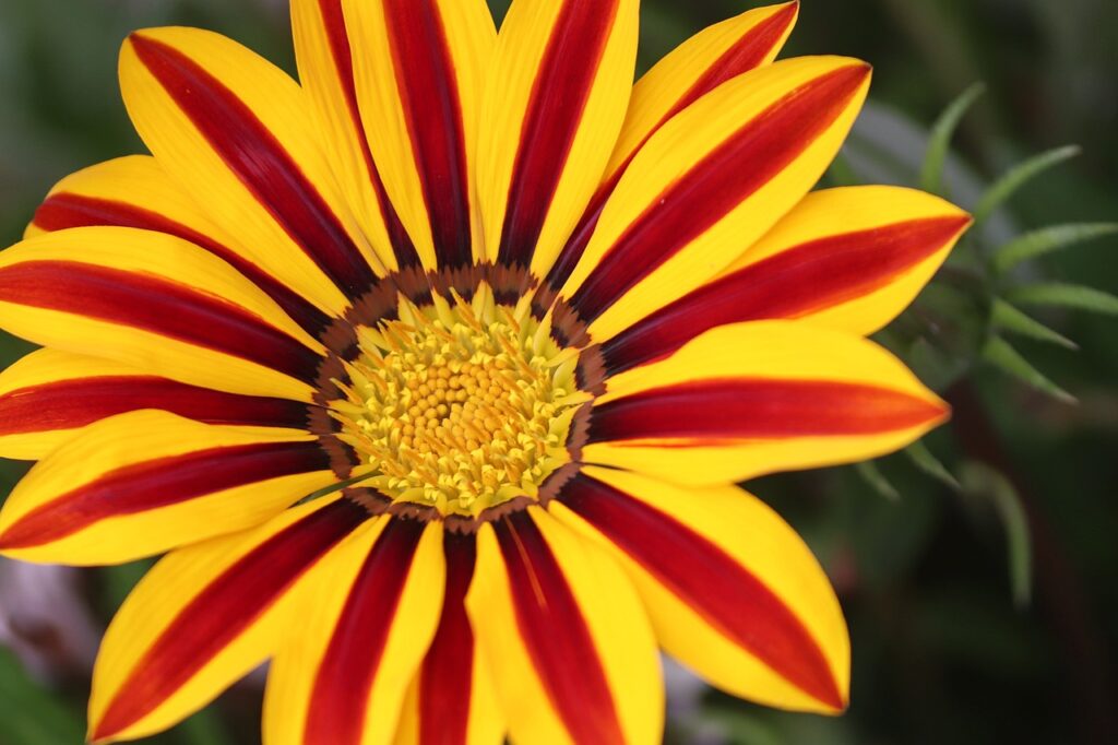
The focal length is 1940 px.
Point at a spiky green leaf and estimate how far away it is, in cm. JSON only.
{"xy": [1010, 520], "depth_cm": 16.9}
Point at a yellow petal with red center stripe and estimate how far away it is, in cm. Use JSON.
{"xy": [812, 270], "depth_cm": 14.8}
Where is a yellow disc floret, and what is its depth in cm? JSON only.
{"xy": [458, 404], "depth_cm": 18.0}
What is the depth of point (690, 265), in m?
0.155
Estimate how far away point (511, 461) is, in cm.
17.4
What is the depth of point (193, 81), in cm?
16.2
